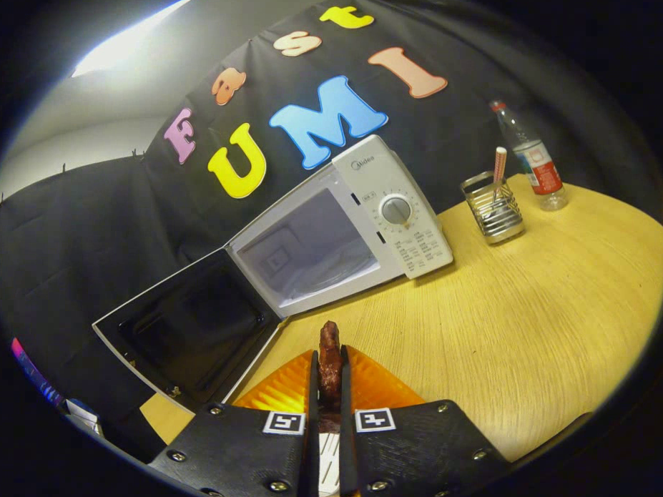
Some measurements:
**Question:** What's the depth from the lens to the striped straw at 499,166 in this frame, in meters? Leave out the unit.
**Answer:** 0.232

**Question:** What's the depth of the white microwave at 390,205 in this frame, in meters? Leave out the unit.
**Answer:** 0.303

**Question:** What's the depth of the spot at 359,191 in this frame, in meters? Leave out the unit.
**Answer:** 0.309

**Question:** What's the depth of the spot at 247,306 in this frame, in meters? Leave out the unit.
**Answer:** 0.448

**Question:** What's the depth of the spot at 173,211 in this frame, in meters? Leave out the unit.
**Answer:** 1.073

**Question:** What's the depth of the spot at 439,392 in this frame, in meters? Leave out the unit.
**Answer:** 0.142

